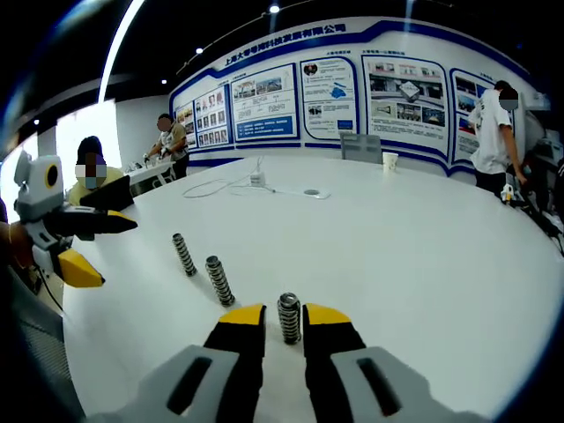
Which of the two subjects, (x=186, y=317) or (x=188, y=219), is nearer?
(x=186, y=317)

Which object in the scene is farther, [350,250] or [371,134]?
[371,134]

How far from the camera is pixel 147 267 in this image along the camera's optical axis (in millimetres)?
221

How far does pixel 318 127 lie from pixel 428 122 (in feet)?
4.312

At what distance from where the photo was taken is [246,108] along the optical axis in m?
2.424

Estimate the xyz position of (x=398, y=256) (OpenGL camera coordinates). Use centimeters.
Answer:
(15.8, -5.3, -22.0)

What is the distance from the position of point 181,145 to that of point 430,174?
2.607 metres

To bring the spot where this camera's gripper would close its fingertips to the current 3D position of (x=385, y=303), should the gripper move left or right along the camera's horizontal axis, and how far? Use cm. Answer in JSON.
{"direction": "right", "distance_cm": 9.9}

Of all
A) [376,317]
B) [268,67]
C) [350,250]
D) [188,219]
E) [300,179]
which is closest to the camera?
[376,317]

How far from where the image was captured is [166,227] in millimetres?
337

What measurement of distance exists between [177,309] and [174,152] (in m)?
2.497

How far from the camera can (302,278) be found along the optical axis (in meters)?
0.205

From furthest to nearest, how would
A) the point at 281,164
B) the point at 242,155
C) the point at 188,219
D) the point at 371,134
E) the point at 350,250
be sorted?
the point at 242,155 → the point at 371,134 → the point at 281,164 → the point at 188,219 → the point at 350,250

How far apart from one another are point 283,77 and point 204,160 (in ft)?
7.860

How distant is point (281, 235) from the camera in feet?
0.955

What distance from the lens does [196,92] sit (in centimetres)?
279.7

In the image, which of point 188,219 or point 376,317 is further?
point 188,219

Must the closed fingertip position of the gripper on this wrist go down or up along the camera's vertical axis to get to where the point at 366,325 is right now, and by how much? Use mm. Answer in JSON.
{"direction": "down", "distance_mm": 37}

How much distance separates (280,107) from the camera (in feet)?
7.039

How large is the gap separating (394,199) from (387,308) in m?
0.334

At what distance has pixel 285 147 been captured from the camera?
94.66 inches

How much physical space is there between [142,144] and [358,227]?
16.198ft

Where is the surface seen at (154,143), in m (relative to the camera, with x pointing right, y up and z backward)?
(-3.237, 1.860, -3.479)

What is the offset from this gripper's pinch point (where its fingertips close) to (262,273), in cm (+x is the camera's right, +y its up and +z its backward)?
(-3.2, -0.5, -9.0)

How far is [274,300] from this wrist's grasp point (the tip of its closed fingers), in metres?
0.058

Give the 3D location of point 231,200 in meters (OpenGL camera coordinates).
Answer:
(-0.137, 0.045, -0.456)

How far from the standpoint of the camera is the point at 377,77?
136.8 centimetres
